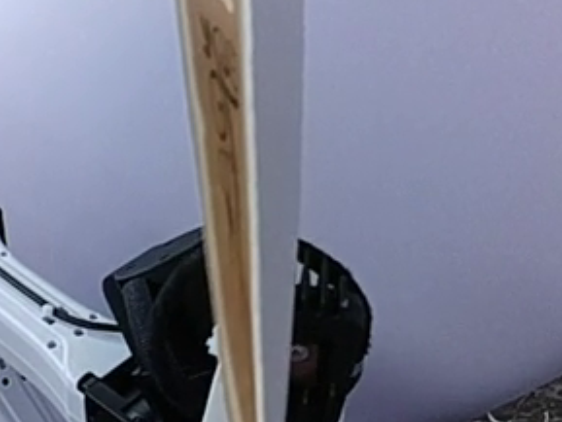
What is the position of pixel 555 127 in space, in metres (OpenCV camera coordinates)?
(0.314, -0.096, 0.717)

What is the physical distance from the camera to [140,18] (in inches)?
25.91

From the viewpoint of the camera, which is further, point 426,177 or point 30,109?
point 426,177

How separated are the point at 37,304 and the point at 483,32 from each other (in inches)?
21.21

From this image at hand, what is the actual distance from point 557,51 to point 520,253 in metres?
0.236

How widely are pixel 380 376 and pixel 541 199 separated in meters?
0.276

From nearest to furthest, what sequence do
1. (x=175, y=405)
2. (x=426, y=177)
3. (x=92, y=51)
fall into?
(x=175, y=405) < (x=92, y=51) < (x=426, y=177)

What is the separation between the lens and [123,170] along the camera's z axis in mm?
685

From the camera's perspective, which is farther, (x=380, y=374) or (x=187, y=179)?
(x=380, y=374)

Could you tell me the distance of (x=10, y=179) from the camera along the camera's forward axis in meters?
0.676

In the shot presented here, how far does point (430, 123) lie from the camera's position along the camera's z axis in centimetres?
70.3

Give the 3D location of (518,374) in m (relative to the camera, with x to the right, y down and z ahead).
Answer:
(0.289, 0.198, 0.761)

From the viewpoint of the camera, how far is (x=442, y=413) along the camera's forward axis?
2.495 feet

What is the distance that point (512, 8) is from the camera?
0.689m

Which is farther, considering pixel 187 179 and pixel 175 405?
pixel 187 179

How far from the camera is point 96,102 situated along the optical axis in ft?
2.196

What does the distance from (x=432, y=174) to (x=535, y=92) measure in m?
0.154

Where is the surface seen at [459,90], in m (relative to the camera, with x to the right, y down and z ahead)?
(0.194, -0.131, 0.700)

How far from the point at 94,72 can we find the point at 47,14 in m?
0.081

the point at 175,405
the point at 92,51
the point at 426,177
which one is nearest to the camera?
the point at 175,405

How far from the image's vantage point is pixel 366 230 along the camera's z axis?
2.353 ft

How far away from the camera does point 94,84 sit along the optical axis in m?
0.666

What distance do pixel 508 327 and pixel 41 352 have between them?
1.842 ft
